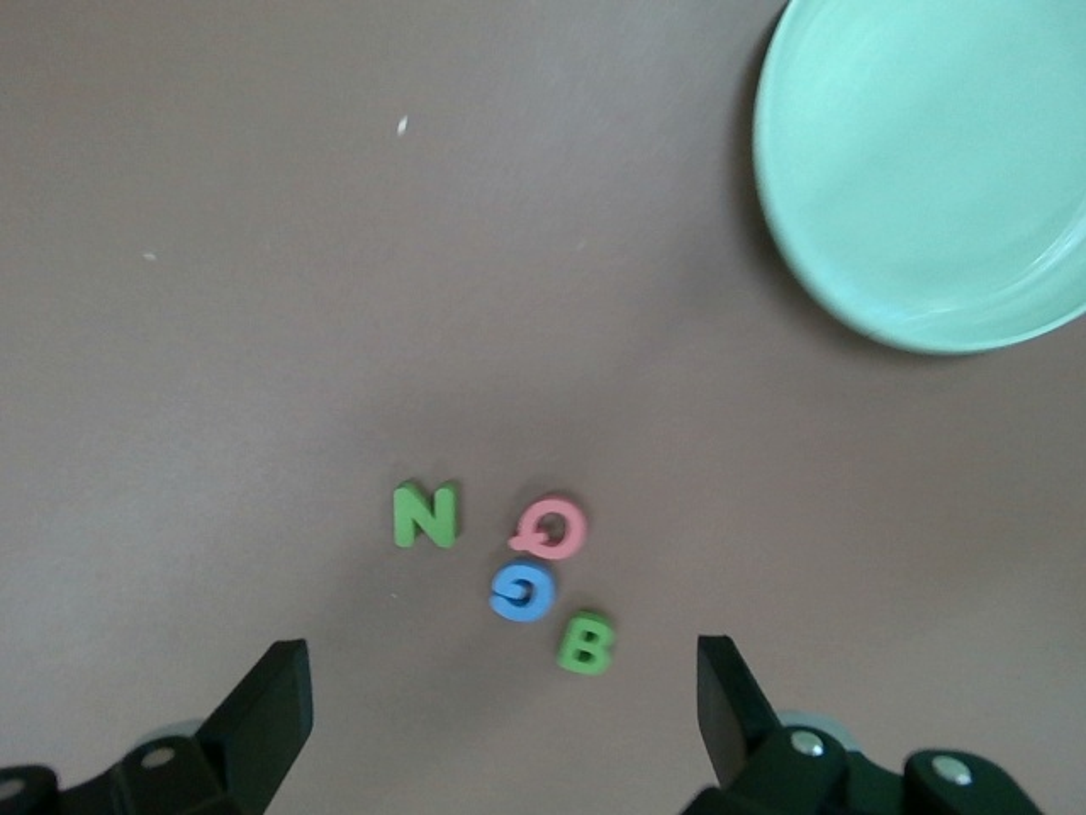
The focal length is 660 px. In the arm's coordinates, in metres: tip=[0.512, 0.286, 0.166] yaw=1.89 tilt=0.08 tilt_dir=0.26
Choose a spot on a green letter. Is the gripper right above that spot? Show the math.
Green letter: pixel (413, 513)
Spot straight below the gripper: (523, 464)
Gap right in the picture ≈ -0.056 m
Gap up in the picture ≈ -0.023 m
Picture right, in the arm's axes = (cos(yaw), sin(yaw)) = (cos(1.89), sin(1.89)) = (-0.314, 0.949)
Picture up, in the arm's axes = (-sin(yaw), cos(yaw)) = (-0.949, -0.314)
Move = gap right × picture right + gap up × picture up = -0.056 × (-0.314, 0.949) + (-0.023) × (-0.949, -0.314) = (0.039, -0.046) m
Target = tip + move = (0.512, 0.286) + (0.039, -0.046) = (0.551, 0.240) m
Length of the move = √(0.039² + (-0.046)²) = 0.060 m
Lined up (within 0.02 m)? 0.060 ≥ 0.02, so no
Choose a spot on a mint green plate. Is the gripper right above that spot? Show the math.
Mint green plate: pixel (922, 123)
Spot straight below the gripper: (523, 464)
Gap right in the picture ≈ 0.185 m
Gap up in the picture ≈ 0.159 m
Picture right, in the arm's axes = (cos(yaw), sin(yaw)) = (cos(1.89), sin(1.89)) = (-0.314, 0.949)
Picture up, in the arm's axes = (-sin(yaw), cos(yaw)) = (-0.949, -0.314)
Move = gap right × picture right + gap up × picture up = 0.185 × (-0.314, 0.949) + 0.159 × (-0.949, -0.314) = (-0.209, 0.126) m
Target = tip + move = (0.512, 0.286) + (-0.209, 0.126) = (0.303, 0.412) m
Length of the move = √((-0.209)² + 0.126²) = 0.244 m
Lined up (within 0.02 m)? 0.244 ≥ 0.02, so no
